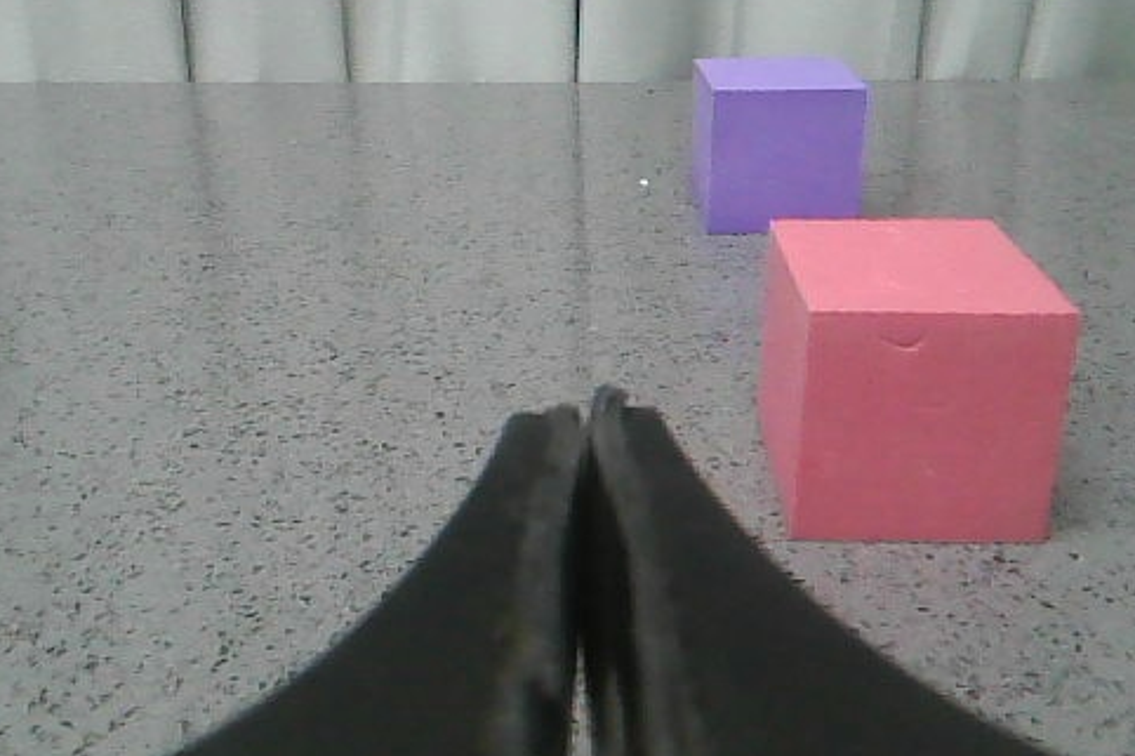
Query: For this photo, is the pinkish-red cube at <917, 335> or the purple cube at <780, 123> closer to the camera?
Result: pinkish-red cube
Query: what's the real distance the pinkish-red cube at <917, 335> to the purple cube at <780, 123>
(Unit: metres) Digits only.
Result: 0.204
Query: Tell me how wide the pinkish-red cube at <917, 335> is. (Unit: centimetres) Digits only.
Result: 7.6
